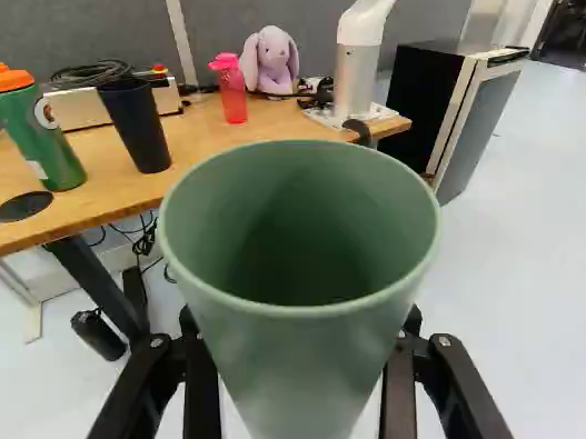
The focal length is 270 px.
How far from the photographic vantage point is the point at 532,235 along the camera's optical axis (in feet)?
4.362

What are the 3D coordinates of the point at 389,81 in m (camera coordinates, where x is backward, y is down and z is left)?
(-1.433, -0.756, -0.531)

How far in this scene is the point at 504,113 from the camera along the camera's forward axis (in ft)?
8.701

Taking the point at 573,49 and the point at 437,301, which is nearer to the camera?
the point at 437,301

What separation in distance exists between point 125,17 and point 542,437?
1718 mm

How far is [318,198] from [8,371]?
133.5 cm

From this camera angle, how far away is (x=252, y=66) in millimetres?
843

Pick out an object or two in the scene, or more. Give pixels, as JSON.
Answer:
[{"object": "green cup", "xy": [304, 353]}]

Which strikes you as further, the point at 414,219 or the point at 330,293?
the point at 330,293

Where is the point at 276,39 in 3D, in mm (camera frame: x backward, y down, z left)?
(-814, -553, 50)

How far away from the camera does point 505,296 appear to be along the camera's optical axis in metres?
1.067

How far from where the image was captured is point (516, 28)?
1.840m

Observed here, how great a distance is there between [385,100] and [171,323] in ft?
4.917

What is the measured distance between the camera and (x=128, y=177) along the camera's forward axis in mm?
548

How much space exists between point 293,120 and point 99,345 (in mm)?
917

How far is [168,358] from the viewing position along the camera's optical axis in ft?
0.387

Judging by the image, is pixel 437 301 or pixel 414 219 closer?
pixel 414 219

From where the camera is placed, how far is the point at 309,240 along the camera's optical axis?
0.133 m
